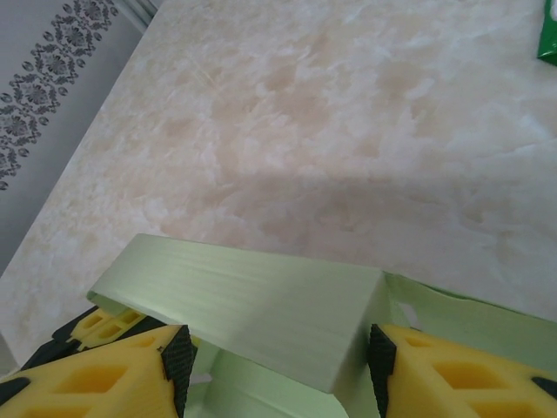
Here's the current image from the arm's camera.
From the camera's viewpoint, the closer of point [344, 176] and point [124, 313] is point [124, 313].
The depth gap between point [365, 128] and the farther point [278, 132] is 0.048 m.
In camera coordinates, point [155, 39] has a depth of 0.571 m.
